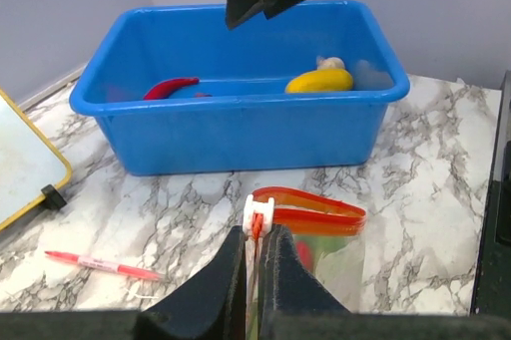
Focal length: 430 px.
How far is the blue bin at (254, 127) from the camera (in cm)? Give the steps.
Actual size ≈ 38.8 cm
Edge pixels: (70, 95), (407, 78)
Size in the image = √((407 − 70)² + (95 − 78)²) = 337 px
Distance = focal length × actual size ÷ size in the image = 430 × 38.8 ÷ 337 = 49.5 cm
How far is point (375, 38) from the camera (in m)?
0.591
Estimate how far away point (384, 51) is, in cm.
56.2
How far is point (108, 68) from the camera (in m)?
0.572
